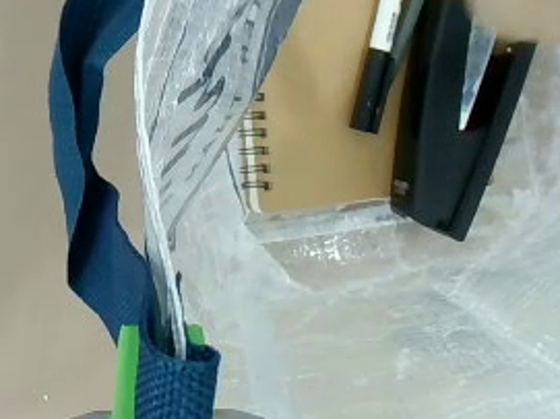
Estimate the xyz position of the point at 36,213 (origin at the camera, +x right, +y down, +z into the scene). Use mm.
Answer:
(-119, 2, 353)

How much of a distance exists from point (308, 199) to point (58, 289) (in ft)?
0.444

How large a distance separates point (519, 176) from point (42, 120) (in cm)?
25.6

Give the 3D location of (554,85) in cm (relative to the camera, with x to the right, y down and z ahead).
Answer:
(15.5, -6.7, 39.8)

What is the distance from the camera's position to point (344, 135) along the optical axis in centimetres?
38.2

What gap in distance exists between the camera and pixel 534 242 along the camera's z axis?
0.407 m

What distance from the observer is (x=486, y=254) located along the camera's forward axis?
401mm

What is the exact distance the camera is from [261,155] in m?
0.372

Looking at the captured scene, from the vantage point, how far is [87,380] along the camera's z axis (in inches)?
15.00

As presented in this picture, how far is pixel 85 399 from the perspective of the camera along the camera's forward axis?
384 mm

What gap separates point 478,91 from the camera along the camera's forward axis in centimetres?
35.4

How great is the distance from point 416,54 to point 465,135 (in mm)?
45

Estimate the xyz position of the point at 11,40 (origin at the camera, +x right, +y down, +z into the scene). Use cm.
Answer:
(-12.4, -8.0, 32.9)

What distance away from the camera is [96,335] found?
37.6 centimetres

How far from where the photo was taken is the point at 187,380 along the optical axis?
0.386 feet
